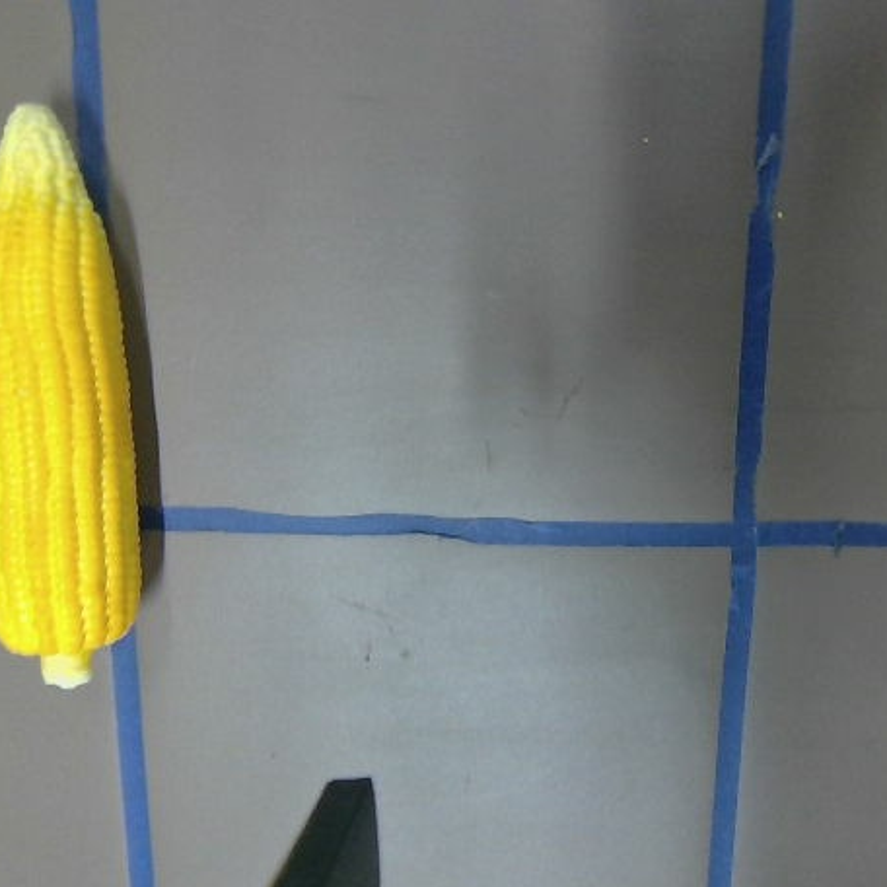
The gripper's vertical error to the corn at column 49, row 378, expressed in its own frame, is 7.2 centimetres up.
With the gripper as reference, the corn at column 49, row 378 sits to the left.
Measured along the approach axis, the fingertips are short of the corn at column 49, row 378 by 14.4 centimetres.
